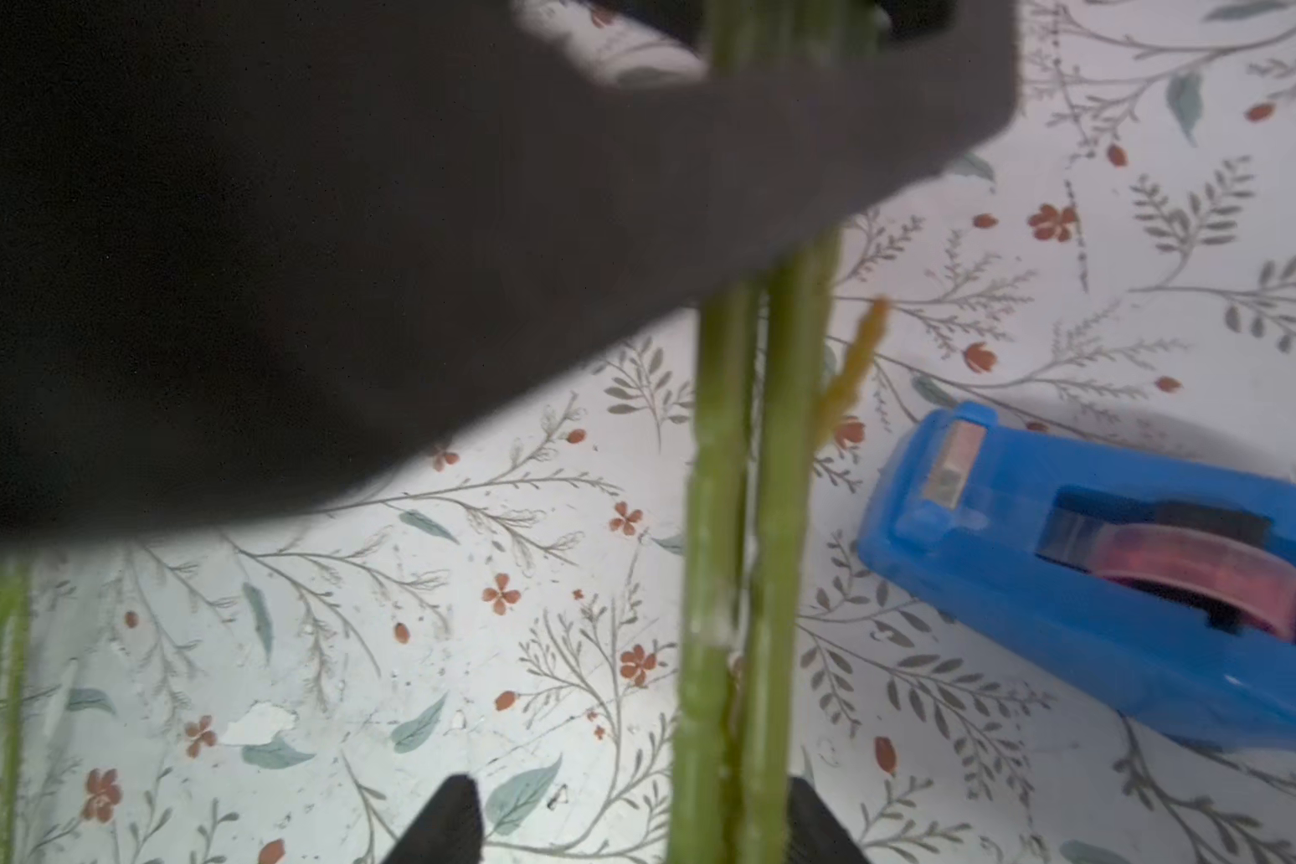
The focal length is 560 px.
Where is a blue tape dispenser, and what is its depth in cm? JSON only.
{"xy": [1211, 594], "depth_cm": 12.7}
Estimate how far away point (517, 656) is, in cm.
20.9
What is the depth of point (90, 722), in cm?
23.5
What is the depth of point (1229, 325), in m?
0.19
